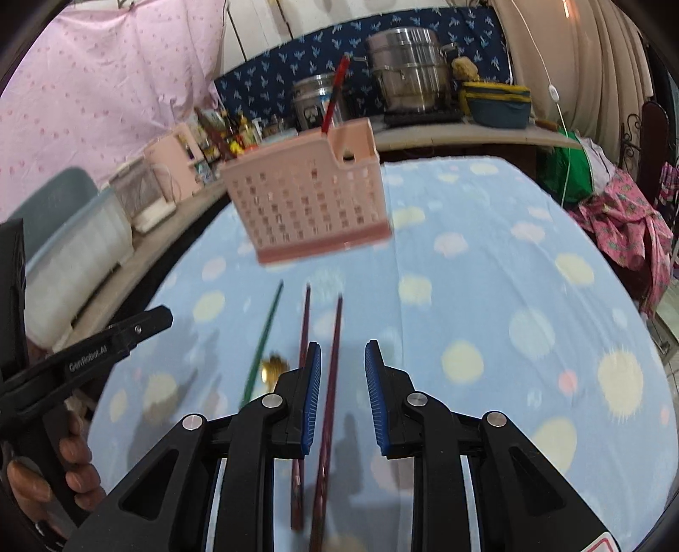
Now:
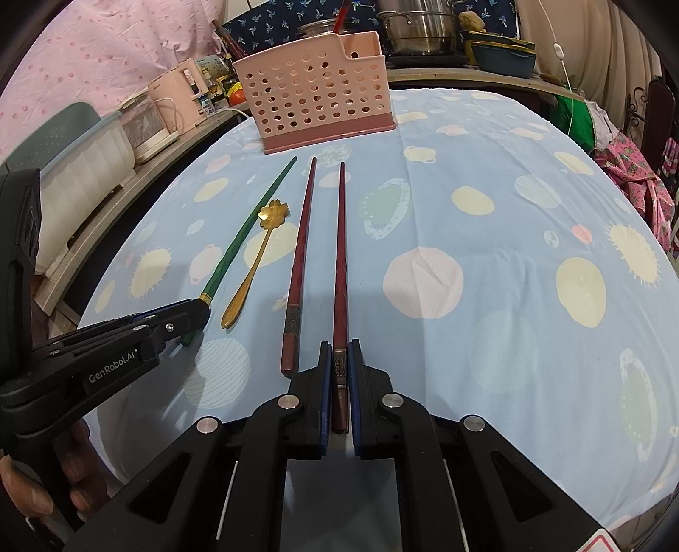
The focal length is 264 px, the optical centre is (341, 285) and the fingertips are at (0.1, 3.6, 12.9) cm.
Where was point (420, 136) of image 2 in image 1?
[417, 256]
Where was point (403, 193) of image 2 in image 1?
[395, 355]
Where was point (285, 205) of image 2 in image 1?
[283, 362]
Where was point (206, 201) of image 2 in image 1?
[205, 323]
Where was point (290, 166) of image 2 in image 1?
[285, 294]
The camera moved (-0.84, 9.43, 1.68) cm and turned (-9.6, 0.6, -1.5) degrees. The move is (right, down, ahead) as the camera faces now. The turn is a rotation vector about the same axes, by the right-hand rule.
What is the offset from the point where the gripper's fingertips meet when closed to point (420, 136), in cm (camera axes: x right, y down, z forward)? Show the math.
Same point in image 1: (417, 256)
Lens distortion: too large to triangulate
Estimated depth ~ 26.0 cm
Right of the camera ~ 9.2 cm
Down from the camera ~ -17.3 cm
Offset = (right, down, depth) - fingertips = (9.2, -17.3, 26.0) - (0.1, 3.6, 12.9) = (9.1, -20.9, 13.1) cm
If I closed now, would that point be between the fingertips? no
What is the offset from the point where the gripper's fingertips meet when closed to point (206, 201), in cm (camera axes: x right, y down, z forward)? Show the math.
Same point in image 1: (205, 323)
Lens distortion: too large to triangulate
Estimated depth ~ 27.6 cm
Right of the camera ~ -16.2 cm
Down from the camera ~ -10.1 cm
Offset = (right, down, depth) - fingertips = (-16.2, -10.1, 27.6) - (0.1, 3.6, 12.9) = (-16.3, -13.7, 14.7) cm
If I closed now, would that point be between the fingertips? no
